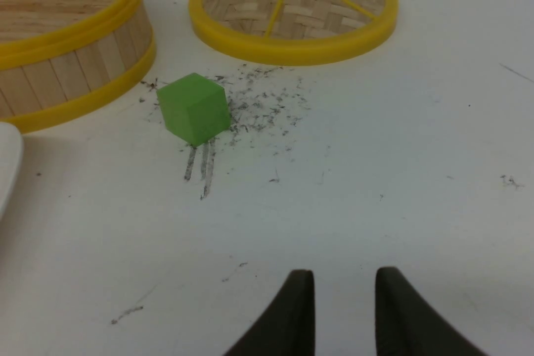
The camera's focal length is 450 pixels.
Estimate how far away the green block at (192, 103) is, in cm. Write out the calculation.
Physical size ≈ 4.8 cm
Edge pixels: (180, 78), (209, 139)
Apparent size = √((209 - 180)² + (139 - 78)²) = 68 px
Distance from the camera = focal length · physical size / apparent size = 450 · 4.8 / 68 = 31.8 cm
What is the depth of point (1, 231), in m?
0.269
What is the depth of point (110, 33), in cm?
34.8
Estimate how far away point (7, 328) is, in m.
0.224
